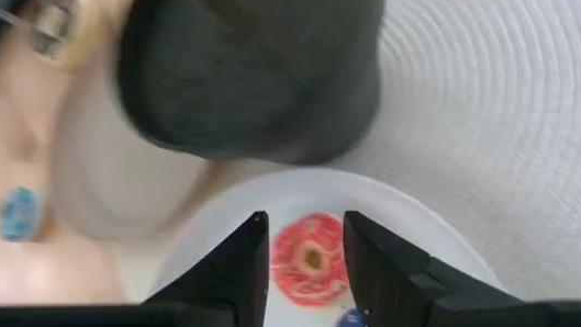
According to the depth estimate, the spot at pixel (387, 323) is 7.1 cm from the camera.
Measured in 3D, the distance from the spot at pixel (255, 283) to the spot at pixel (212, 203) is 13.9 cm.
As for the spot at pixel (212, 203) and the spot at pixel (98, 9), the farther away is the spot at pixel (98, 9).
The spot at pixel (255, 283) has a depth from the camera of 7.3 cm.
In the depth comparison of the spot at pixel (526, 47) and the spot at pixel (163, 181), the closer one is the spot at pixel (526, 47).
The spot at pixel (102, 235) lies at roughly 25.3 cm from the camera.
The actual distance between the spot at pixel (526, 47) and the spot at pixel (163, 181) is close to 23.4 cm.
